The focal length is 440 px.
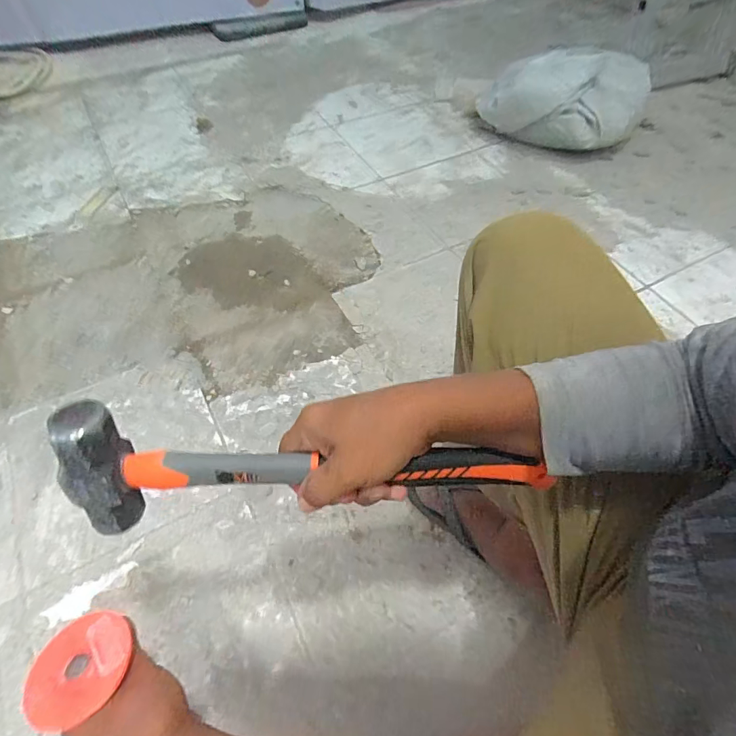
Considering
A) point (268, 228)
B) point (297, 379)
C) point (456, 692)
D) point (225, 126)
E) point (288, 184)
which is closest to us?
point (456, 692)

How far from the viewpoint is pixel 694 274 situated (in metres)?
0.99

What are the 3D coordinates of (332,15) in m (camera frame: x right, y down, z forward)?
(-0.142, -1.402, 1.737)

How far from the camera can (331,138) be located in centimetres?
122.6

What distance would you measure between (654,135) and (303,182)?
1.06m

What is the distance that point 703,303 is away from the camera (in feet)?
3.07

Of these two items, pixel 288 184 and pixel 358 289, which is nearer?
pixel 358 289

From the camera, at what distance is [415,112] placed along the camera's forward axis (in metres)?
1.38

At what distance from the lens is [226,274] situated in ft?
3.03

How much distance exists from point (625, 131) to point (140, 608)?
1.57 metres

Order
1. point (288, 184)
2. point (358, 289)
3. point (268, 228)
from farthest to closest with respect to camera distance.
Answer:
point (288, 184) → point (268, 228) → point (358, 289)

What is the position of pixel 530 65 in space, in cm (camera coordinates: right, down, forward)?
(44.6, -83.1, 119.7)

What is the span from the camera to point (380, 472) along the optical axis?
296 millimetres

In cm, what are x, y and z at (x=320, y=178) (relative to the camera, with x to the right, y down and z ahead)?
(-12.1, -48.7, 112.0)

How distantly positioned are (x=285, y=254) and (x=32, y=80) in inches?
43.15

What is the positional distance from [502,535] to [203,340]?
616 millimetres

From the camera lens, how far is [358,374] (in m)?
0.78

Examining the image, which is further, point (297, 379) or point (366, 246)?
point (366, 246)

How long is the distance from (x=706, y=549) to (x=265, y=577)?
51.6 centimetres

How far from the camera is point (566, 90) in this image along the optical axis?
4.050 ft

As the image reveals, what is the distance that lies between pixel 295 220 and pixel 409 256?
0.927 feet

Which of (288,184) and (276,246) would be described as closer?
(276,246)

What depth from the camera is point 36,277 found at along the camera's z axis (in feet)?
2.97
